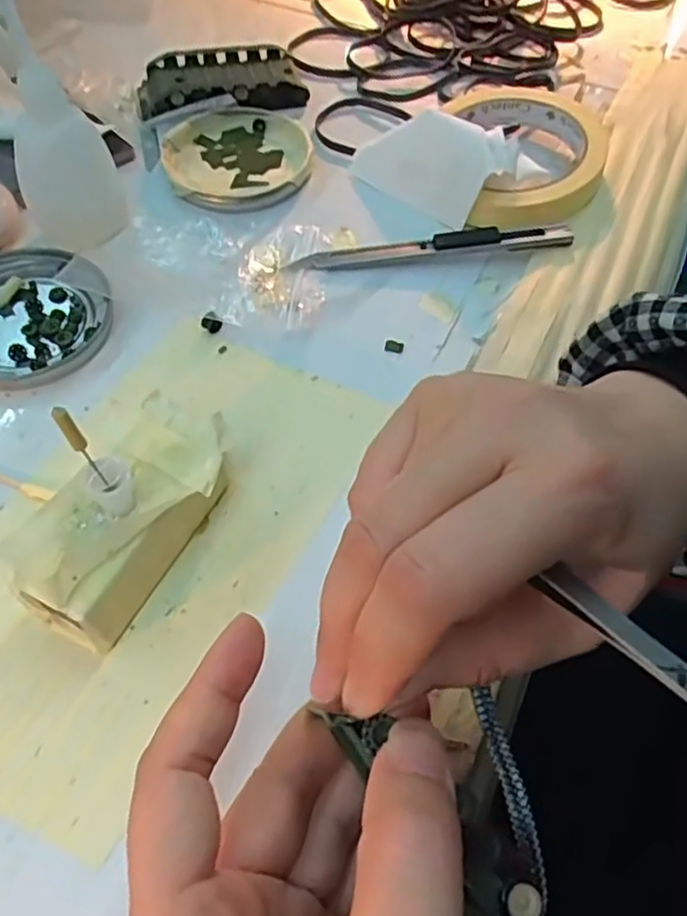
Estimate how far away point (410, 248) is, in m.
0.33
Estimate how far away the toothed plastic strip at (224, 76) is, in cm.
40.6
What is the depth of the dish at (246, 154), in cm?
37.3
